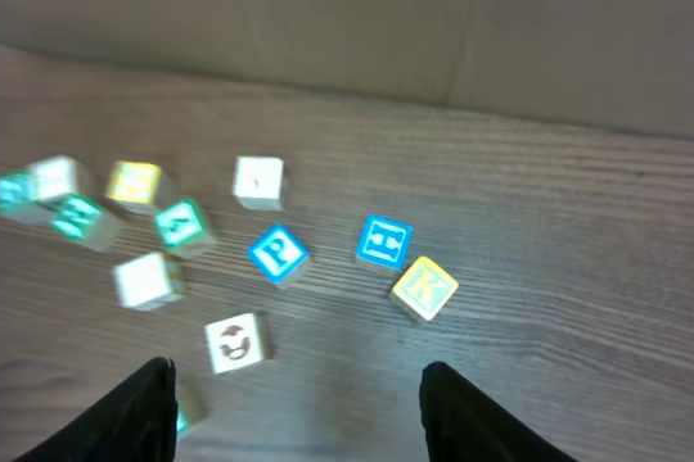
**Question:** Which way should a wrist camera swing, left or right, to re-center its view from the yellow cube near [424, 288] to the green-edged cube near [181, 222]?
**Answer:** left

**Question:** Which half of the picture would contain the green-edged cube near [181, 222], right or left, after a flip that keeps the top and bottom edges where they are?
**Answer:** right

